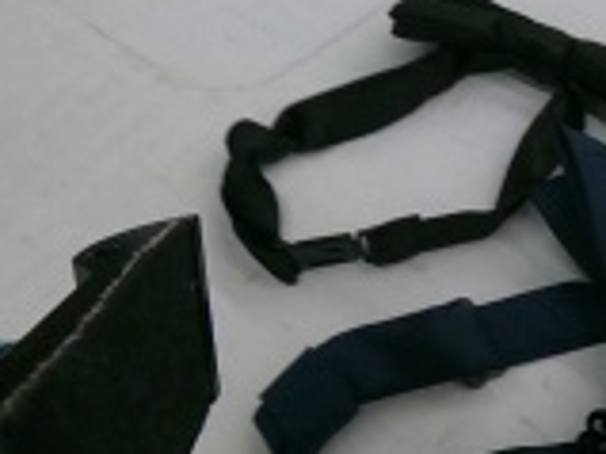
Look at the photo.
Input: How much farther than pixel <398, 85> is pixel <325, 36> from the camera in inches? Reply in plain English.
Output: I'd say 1.6 inches.
Input: What's the distance to pixel <329, 104> from the camera position in inches? Reply in plain English.
Output: It's roughly 10.0 inches from the lens.
Input: Give the depth of pixel <196, 78> relative to the camera. [inches] Reply in plain English.
Output: Roughly 11.5 inches.
Input: What's the depth to pixel <230, 162> in inches? Reply in plain English.
Output: About 9.7 inches from the camera.
Input: please estimate depth for pixel <344, 360>
[inches] Reply in plain English.
Output: Roughly 7.6 inches from the viewpoint.
Input: How much distance separates the camera from pixel <596, 188> in inches? Reply in plain English.
Output: Estimated at 7.7 inches.
